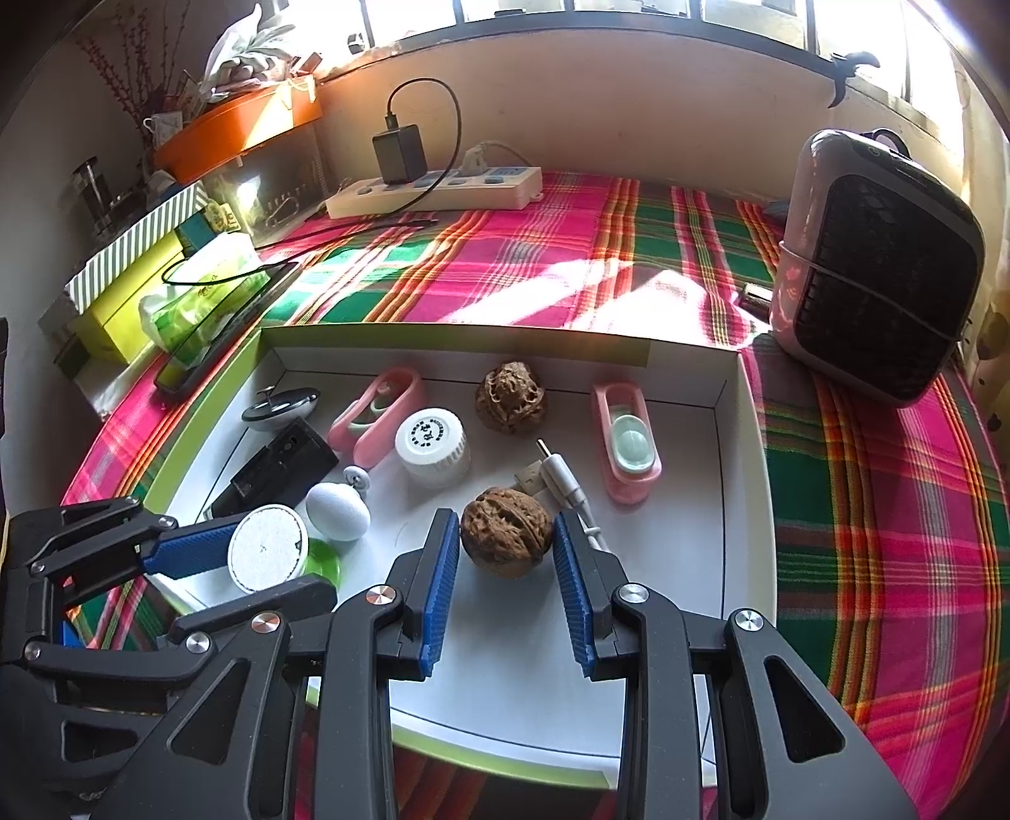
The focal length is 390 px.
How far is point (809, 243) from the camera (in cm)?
12.2
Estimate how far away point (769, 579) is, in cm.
8.1
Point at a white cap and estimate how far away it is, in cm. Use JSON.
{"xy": [433, 443], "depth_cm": 14.1}
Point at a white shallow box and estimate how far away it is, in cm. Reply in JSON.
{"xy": [741, 434], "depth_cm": 12.1}
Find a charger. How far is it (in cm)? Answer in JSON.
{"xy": [399, 156], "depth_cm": 33.4}
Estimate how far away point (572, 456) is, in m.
0.152
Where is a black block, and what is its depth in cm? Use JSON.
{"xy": [278, 468], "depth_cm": 14.0}
